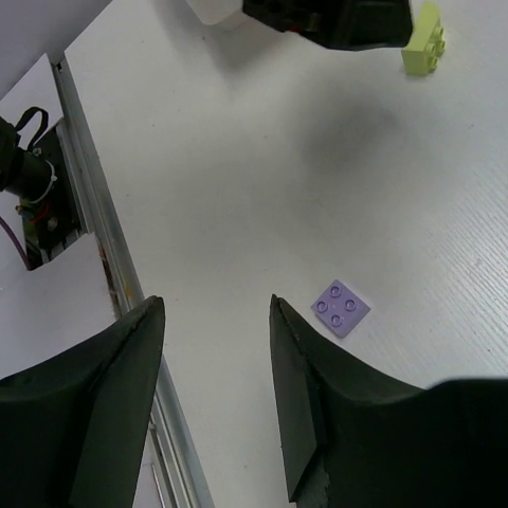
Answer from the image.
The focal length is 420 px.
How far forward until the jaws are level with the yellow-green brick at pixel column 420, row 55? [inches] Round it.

10

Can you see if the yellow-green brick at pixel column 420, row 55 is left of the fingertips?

no

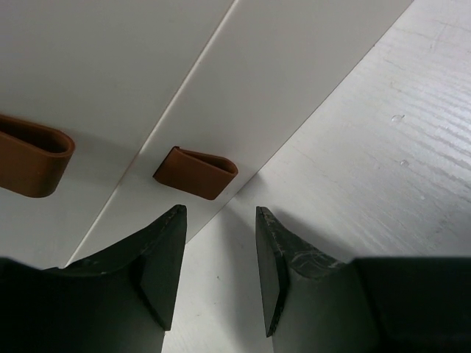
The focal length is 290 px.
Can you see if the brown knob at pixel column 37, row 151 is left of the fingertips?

yes

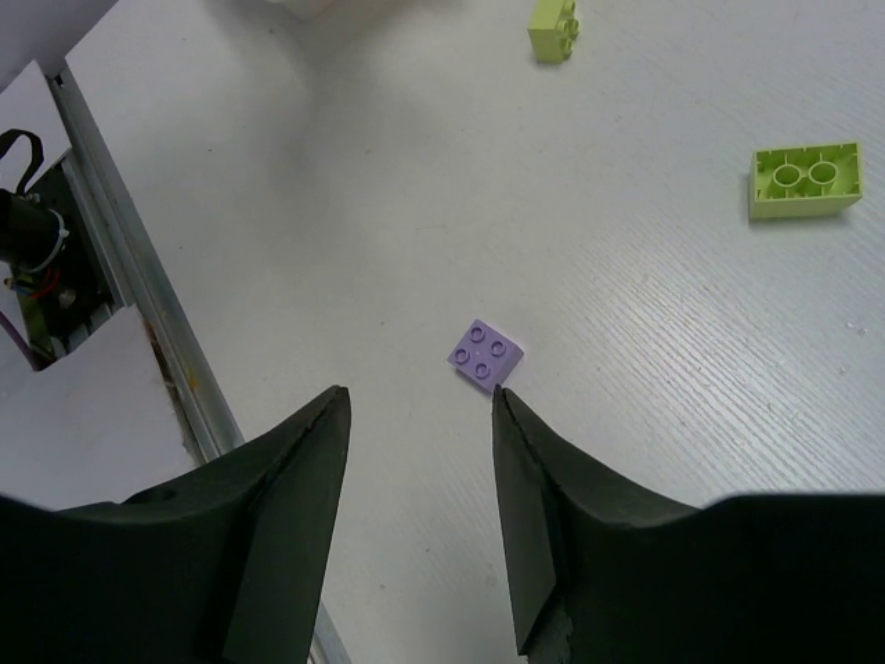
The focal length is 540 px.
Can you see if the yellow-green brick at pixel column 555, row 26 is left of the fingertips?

no

